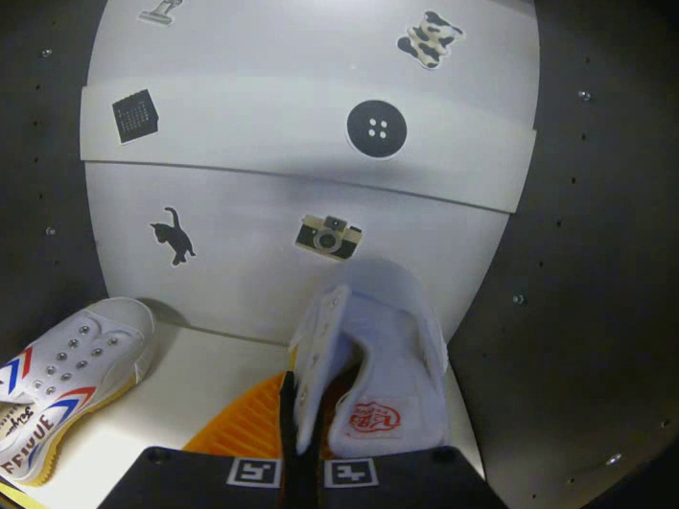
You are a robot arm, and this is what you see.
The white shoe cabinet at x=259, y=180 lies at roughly 203 mm from the camera.
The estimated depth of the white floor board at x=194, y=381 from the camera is 202 mm.
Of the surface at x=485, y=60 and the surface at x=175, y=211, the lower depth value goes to the surface at x=485, y=60.
